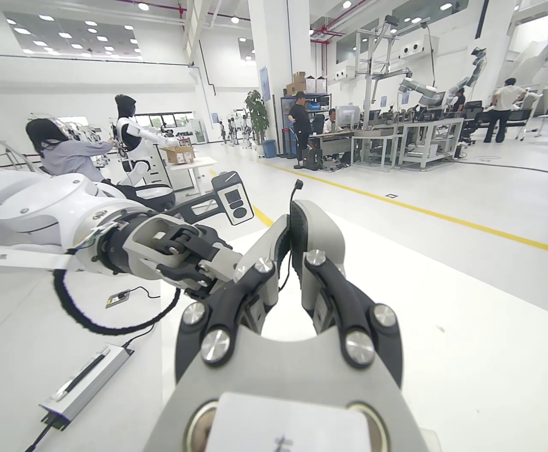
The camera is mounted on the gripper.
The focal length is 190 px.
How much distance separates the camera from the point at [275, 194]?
About 289 centimeters
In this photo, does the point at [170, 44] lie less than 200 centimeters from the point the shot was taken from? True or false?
False
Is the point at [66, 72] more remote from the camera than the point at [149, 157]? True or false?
True
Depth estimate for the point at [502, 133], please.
About 414 centimeters
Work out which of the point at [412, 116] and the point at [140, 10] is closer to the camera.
The point at [412, 116]
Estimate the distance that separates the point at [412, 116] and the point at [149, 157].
About 433 centimeters
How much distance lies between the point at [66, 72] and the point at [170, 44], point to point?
About 254 centimeters
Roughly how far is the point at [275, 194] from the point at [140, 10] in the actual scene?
About 637 centimeters
